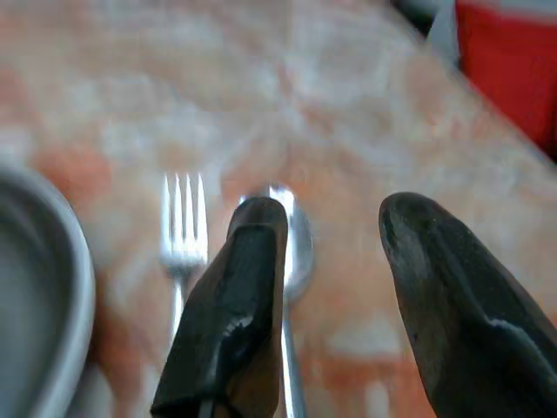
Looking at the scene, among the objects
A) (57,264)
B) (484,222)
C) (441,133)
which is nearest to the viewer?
(57,264)

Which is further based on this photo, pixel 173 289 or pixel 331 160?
pixel 331 160

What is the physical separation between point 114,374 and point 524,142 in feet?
0.919

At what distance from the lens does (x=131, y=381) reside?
118 millimetres

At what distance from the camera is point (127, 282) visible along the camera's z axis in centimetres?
14.0

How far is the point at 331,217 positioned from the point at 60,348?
0.393 ft

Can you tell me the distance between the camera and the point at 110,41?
0.264m

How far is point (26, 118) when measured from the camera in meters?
0.190

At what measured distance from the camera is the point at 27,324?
4.63 inches

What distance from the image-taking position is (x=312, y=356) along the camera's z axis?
132 millimetres

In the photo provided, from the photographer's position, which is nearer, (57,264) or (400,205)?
(400,205)

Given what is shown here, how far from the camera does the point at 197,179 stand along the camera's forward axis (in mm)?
178

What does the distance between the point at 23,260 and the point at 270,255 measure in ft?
0.374

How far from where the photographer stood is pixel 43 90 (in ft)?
0.689

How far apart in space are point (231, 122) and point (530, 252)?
178 millimetres

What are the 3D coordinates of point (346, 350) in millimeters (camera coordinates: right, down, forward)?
(25, 56, 134)

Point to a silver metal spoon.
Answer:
(292,253)

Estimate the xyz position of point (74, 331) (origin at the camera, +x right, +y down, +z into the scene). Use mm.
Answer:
(-63, 39, 106)
